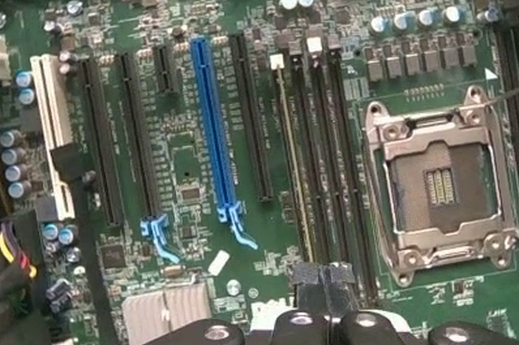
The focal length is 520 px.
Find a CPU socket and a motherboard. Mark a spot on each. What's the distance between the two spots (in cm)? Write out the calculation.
CPU socket: at (436, 164), depth ≈ 28.2 cm
Motherboard: at (331, 73), depth ≈ 28.0 cm
Difference in the image plane ≈ 7.6 cm
Depth difference = 28.2 - 28.0 = 0.2 cm
Total distance = sqrt(difference in the image plane^2 + depth difference^2) = sqrt(7.6^2 + 0.2^2) = 7.6 cm
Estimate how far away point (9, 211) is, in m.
0.275
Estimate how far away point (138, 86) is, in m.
0.277
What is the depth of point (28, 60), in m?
0.277
